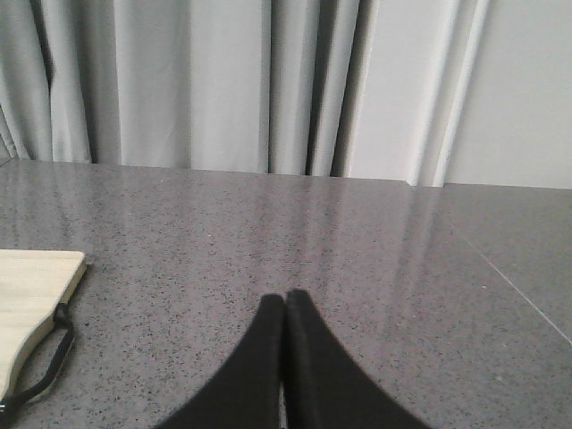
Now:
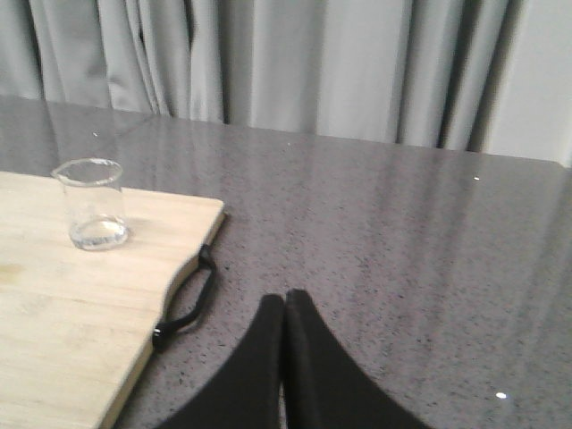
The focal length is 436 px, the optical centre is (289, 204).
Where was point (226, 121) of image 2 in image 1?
[94, 161]
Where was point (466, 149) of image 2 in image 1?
[330, 175]
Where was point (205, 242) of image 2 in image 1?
[60, 301]
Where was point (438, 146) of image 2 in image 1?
[305, 173]
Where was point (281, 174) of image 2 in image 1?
[152, 214]
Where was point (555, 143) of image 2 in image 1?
[403, 164]
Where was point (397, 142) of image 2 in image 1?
[268, 172]
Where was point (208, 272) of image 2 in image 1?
[65, 331]
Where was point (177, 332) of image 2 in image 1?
[27, 403]
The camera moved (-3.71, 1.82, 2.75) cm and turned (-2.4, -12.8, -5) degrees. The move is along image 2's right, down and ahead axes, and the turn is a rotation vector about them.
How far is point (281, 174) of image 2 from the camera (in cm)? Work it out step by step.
In image 1: (152, 214)
Lens distortion: small
Without the rotation = (152, 214) rotated by (2.4, 12.8, 5) degrees = (254, 188)
Shift in x = 254 - 281 = -27 px
Pixels from centre = 254 - 289 = -35 px
Depth = (focal length × move right - pixels from centre × move ahead) / shift = (436 × (-3.71) - (-35) × 2.75) / (-27) = (-1617.56 - (-96.25)) / (-27) = -1521.31 / (-27) = 56.3 cm
